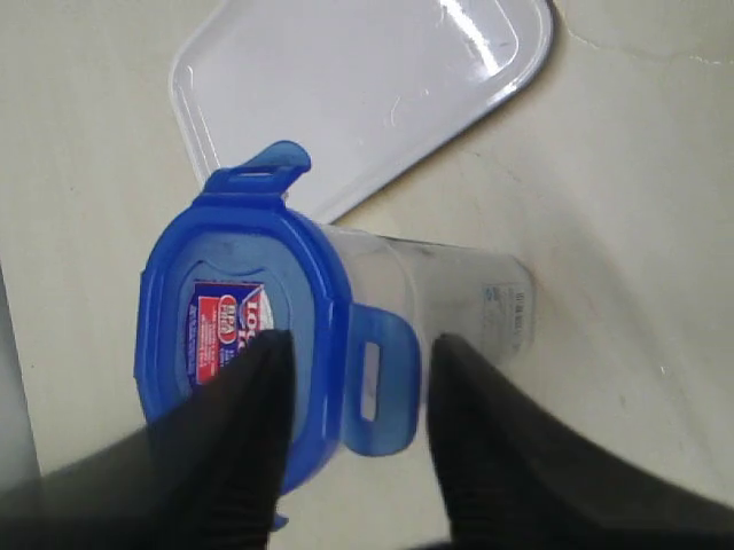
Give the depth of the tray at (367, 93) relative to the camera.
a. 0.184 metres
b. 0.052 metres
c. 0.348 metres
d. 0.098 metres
c.
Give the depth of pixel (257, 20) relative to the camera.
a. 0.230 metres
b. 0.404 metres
b.
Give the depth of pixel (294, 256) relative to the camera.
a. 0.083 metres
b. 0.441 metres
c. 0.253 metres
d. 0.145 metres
d.
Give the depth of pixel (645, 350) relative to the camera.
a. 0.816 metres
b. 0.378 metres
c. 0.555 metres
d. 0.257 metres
d.
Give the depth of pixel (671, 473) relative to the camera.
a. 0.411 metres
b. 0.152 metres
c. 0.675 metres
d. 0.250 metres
d.
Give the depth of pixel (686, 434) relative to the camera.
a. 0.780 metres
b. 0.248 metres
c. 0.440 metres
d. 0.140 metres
b.
